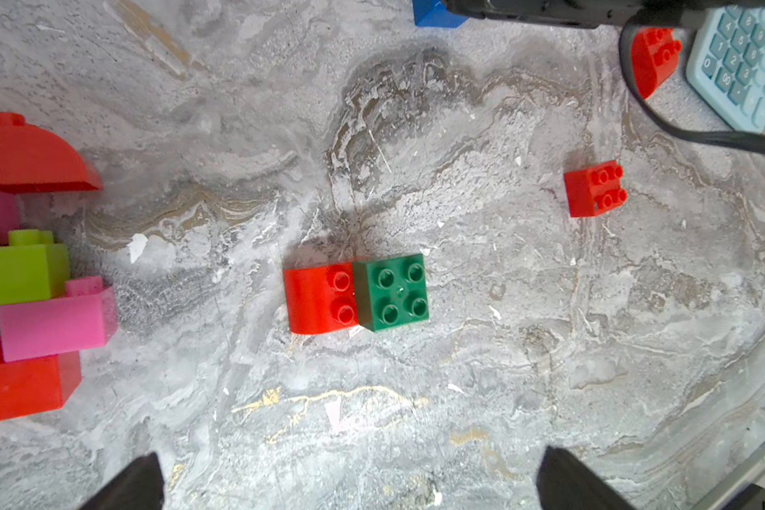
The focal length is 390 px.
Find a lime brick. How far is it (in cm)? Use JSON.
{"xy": [13, 273], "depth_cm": 14.0}
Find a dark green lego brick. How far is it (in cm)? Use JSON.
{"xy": [389, 280], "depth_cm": 18.7}
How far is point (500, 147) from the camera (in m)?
0.262
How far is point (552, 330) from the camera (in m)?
0.284
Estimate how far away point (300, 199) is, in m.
0.211
